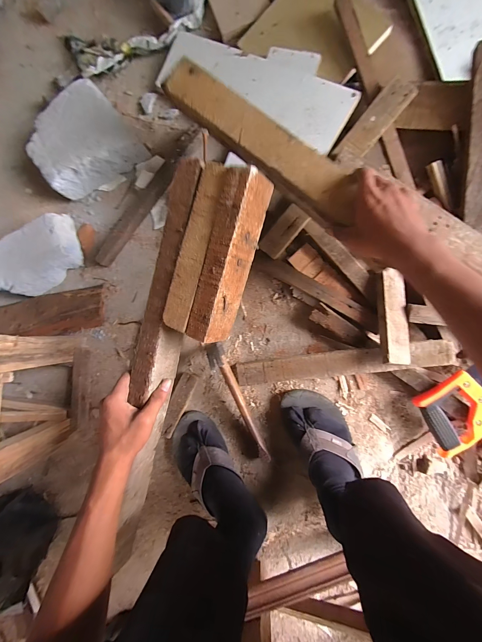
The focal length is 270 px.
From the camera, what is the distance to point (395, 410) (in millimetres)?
527

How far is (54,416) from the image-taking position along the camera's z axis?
549 mm

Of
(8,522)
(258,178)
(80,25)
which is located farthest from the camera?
(80,25)

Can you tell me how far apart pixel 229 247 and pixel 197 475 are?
0.431 m

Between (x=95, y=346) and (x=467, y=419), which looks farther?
(x=95, y=346)

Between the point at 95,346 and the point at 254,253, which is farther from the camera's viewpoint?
the point at 95,346

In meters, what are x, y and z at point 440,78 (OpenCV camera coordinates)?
(0.376, -0.457, 0.506)

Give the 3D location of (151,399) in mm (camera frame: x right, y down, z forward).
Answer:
(-126, 112, 381)

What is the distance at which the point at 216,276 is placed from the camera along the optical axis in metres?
0.319

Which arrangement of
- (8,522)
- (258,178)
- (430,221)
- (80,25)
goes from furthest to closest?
1. (80,25)
2. (8,522)
3. (430,221)
4. (258,178)

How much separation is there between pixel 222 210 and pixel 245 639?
660 millimetres

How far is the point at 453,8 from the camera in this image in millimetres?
494

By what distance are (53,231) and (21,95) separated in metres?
0.392

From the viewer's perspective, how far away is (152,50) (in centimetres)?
58.3

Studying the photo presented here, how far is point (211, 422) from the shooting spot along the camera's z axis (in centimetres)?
54.2

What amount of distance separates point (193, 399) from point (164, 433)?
0.086 m

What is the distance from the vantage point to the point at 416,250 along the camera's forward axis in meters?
0.311

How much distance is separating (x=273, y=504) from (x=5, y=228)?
0.876 m

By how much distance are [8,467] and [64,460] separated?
0.213 meters

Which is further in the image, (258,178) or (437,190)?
(437,190)

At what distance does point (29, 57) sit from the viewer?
0.637 m

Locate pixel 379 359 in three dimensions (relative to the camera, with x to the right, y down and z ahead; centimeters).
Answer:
(25.0, 7.0, 48.4)

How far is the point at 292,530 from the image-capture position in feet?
1.861
